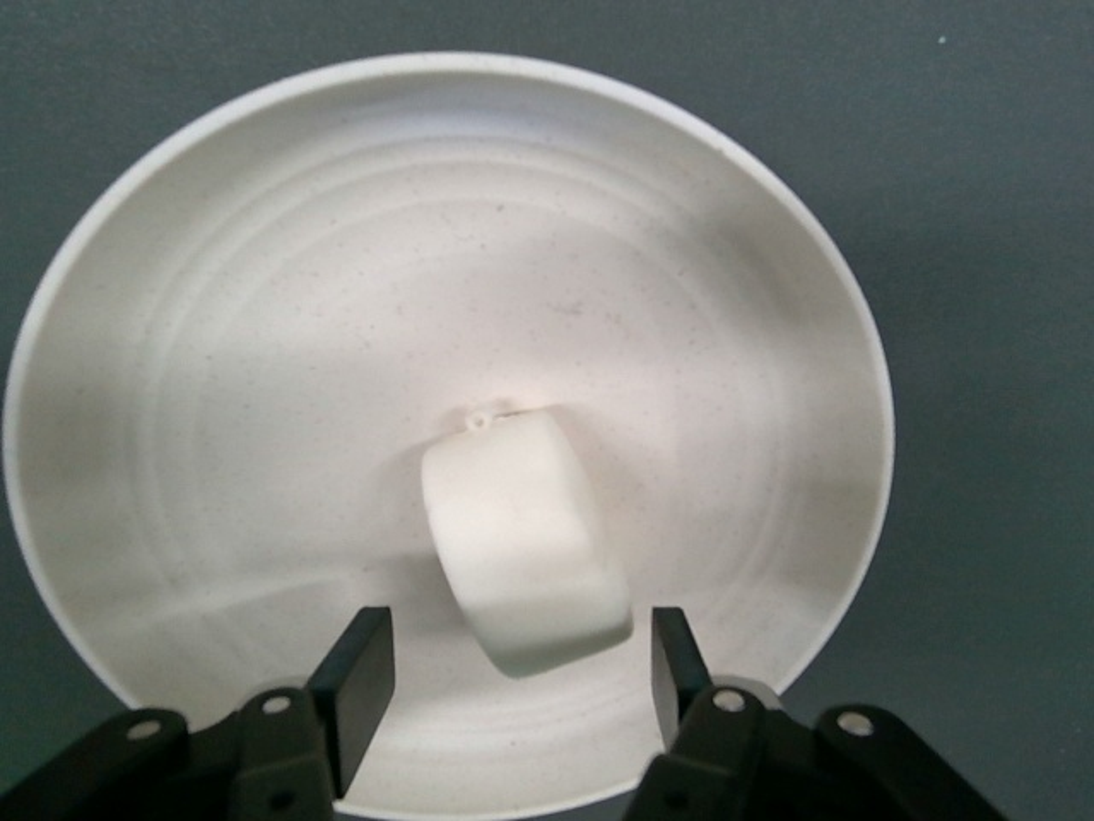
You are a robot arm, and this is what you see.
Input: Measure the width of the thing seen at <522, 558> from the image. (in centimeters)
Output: around 3.5cm
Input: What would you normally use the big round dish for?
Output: Holding or serving food
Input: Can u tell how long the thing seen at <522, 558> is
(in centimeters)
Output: around 5.7cm
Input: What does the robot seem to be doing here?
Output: The gripper seems to be picking up or putting down a pale, rounded object in the dish.
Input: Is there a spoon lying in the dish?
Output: No, there is no spoon in the dish.
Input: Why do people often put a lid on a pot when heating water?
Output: A lid traps heat and steam, so the water boils faster.
